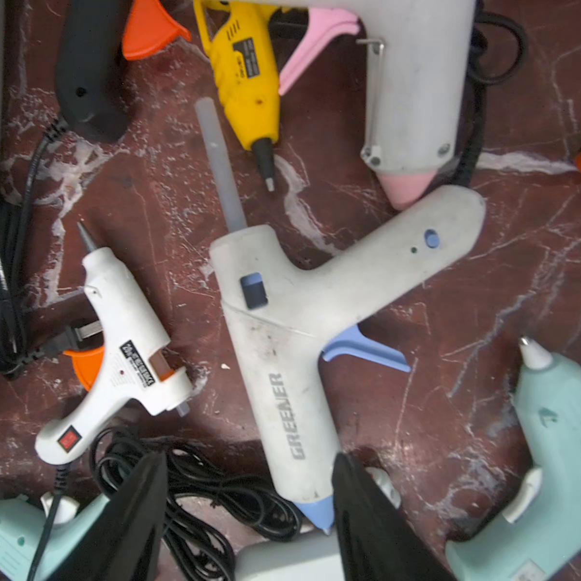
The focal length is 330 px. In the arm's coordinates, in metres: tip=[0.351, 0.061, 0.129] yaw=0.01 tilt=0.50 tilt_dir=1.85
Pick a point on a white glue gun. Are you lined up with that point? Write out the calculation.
White glue gun: at (136, 374)
Spot straight below the gripper: (269, 389)
Offset right in the image ≈ -0.085 m
Offset up in the image ≈ 0.000 m
Image right, in the arm's axes = (cos(yaw), sin(yaw)) = (cos(0.01), sin(0.01)) = (1.000, 0.010)
Image up, in the arm's axes = (-sin(yaw), cos(yaw)) = (-0.010, 1.000)
Move = offset right × image right + offset up × image up = -0.085 × (1.000, 0.010) + 0.000 × (-0.010, 1.000) = (-0.085, -0.001) m
Target = tip + move = (0.351, 0.061) + (-0.085, -0.001) = (0.266, 0.060) m
Length of the move = √((-0.085)² + (-0.001)²) = 0.085 m
Lined up (within 0.02 m)? 0.085 ≥ 0.02, so no
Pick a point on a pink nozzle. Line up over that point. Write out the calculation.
Pink nozzle: at (405, 188)
Spot straight below the gripper: (269, 389)
Offset right in the image ≈ 0.072 m
Offset up in the image ≈ 0.102 m
Image right, in the arm's axes = (cos(yaw), sin(yaw)) = (cos(0.01), sin(0.01)) = (1.000, 0.010)
Image up, in the arm's axes = (-sin(yaw), cos(yaw)) = (-0.010, 1.000)
Move = offset right × image right + offset up × image up = 0.072 × (1.000, 0.010) + 0.102 × (-0.010, 1.000) = (0.071, 0.103) m
Target = tip + move = (0.351, 0.061) + (0.071, 0.103) = (0.422, 0.164) m
Length of the move = √(0.071² + 0.103²) = 0.125 m
Already lined up (within 0.02 m)? 0.125 ≥ 0.02, so no
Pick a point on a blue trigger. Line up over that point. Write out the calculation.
Blue trigger: at (349, 344)
Spot straight below the gripper: (269, 389)
Offset right in the image ≈ 0.043 m
Offset up in the image ≈ 0.023 m
Image right, in the arm's axes = (cos(yaw), sin(yaw)) = (cos(0.01), sin(0.01)) = (1.000, 0.010)
Image up, in the arm's axes = (-sin(yaw), cos(yaw)) = (-0.010, 1.000)
Move = offset right × image right + offset up × image up = 0.043 × (1.000, 0.010) + 0.023 × (-0.010, 1.000) = (0.043, 0.023) m
Target = tip + move = (0.351, 0.061) + (0.043, 0.023) = (0.394, 0.084) m
Length of the move = √(0.043² + 0.023²) = 0.049 m
Already lined up (within 0.02 m)? 0.049 ≥ 0.02, so no
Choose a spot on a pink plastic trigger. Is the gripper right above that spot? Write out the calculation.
Pink plastic trigger: at (330, 21)
Spot straight below the gripper: (269, 389)
Offset right in the image ≈ 0.029 m
Offset up in the image ≈ 0.173 m
Image right, in the arm's axes = (cos(yaw), sin(yaw)) = (cos(0.01), sin(0.01)) = (1.000, 0.010)
Image up, in the arm's axes = (-sin(yaw), cos(yaw)) = (-0.010, 1.000)
Move = offset right × image right + offset up × image up = 0.029 × (1.000, 0.010) + 0.173 × (-0.010, 1.000) = (0.027, 0.173) m
Target = tip + move = (0.351, 0.061) + (0.027, 0.173) = (0.378, 0.234) m
Length of the move = √(0.027² + 0.173²) = 0.175 m
Lined up (within 0.02 m)? 0.175 ≥ 0.02, so no
